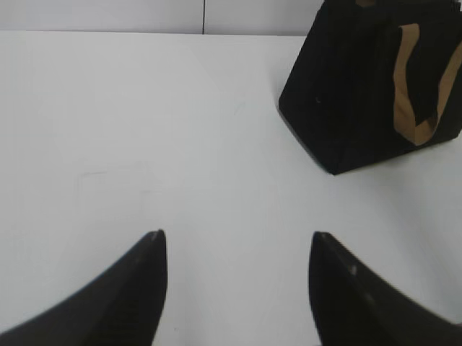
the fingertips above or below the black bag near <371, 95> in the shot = Below.
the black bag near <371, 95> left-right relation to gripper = Right.
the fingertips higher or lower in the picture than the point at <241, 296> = Higher.
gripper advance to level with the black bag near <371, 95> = 29 cm.
